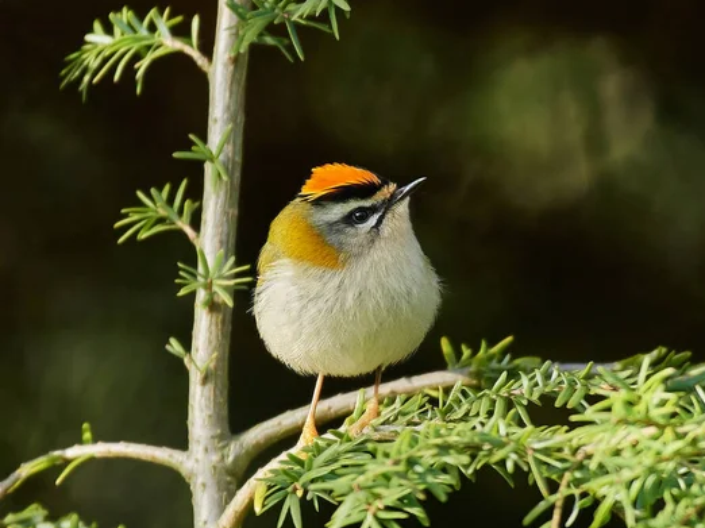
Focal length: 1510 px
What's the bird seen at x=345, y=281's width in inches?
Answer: 2 inches
